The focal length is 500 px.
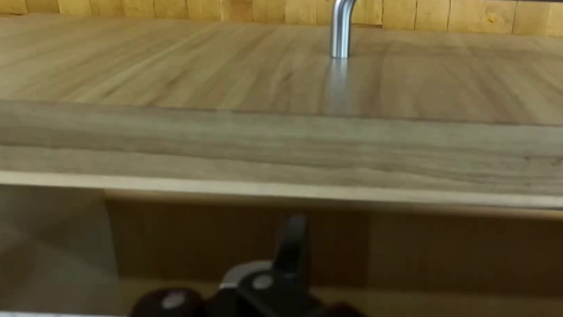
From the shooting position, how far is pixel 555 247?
245 millimetres

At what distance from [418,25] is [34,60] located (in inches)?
30.89

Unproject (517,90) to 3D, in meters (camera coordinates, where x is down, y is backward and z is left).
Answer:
(-0.022, -0.151, -0.074)

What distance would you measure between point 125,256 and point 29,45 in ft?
0.41

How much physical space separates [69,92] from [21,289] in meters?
0.10

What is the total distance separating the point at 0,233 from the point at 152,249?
94 mm

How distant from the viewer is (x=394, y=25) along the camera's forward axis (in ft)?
2.88

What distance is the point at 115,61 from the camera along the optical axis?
0.603 feet

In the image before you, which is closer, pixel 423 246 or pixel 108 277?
pixel 423 246

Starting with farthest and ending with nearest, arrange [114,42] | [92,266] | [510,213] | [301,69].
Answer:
[92,266] > [510,213] > [114,42] > [301,69]

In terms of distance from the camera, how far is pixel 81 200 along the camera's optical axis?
9.93 inches

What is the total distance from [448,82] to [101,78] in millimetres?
109

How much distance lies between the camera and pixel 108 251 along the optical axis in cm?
27.9

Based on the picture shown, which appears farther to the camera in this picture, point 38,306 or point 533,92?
point 38,306

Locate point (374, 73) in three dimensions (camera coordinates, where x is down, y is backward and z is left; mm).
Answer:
(-29, -172, -32)

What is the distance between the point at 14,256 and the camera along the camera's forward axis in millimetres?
206

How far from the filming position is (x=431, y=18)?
862mm

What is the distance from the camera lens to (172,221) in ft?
0.90

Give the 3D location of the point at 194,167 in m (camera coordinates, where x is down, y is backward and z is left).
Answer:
(0.002, -0.139, 0.023)

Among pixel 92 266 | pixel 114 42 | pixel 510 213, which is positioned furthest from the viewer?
pixel 92 266

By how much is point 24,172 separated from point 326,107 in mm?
84

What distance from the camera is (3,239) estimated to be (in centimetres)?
19.9

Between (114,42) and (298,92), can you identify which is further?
(114,42)
